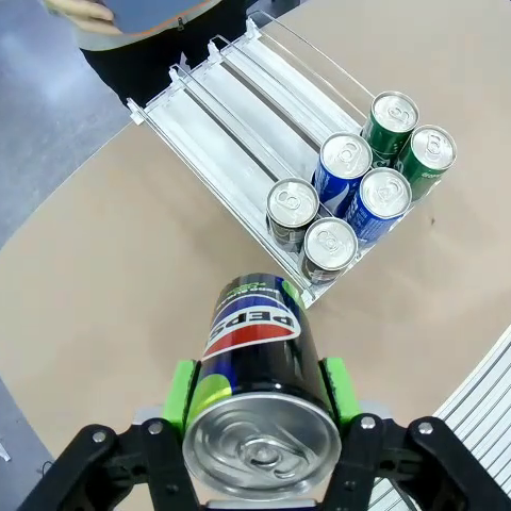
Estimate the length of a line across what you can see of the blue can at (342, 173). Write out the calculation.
Real size ≈ 4.3 cm
Edges: (319, 160), (358, 182)
Size in the image = sqrt((358 - 319)^2 + (182 - 160)^2) = 45 px
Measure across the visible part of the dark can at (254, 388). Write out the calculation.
Real size ≈ 4.3 cm
Edges: (189, 405), (321, 372)
Size in the image = sqrt((321 - 189)^2 + (405 - 372)^2) = 136 px
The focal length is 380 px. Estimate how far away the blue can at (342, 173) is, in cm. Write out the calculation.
Distance from the camera = focal length * real size / size in the image = 380 * 4.3 / 45 = 36.3 cm
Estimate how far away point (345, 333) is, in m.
0.466
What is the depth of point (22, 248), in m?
0.508
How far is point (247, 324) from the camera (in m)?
0.138
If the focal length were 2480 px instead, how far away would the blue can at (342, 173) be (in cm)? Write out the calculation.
Distance from the camera = focal length * real size / size in the image = 2480 * 4.3 / 45 = 237.0 cm
